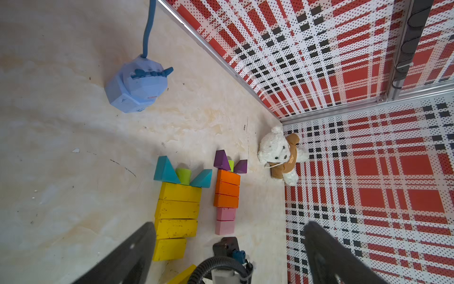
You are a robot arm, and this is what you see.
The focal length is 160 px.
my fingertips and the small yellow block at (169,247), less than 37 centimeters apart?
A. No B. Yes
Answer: B.
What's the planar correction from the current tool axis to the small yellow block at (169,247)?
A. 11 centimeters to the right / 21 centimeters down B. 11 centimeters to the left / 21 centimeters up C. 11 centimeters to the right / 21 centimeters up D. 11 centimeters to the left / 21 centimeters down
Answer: D.
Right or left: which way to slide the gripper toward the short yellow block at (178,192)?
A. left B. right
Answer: A.
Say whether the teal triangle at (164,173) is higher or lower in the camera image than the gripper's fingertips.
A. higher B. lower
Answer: A.
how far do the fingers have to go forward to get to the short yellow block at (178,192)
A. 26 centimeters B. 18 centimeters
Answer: B.
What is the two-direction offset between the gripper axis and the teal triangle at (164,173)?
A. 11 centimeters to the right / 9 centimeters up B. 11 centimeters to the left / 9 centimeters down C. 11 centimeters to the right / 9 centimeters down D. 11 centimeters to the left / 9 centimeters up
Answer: B.
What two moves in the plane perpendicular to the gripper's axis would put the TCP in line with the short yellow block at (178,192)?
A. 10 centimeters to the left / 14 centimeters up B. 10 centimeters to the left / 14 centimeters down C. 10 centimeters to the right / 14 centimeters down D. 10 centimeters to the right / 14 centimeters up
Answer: B.
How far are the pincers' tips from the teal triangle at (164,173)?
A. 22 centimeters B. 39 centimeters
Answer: A.
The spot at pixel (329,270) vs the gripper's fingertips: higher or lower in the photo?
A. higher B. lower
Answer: B.
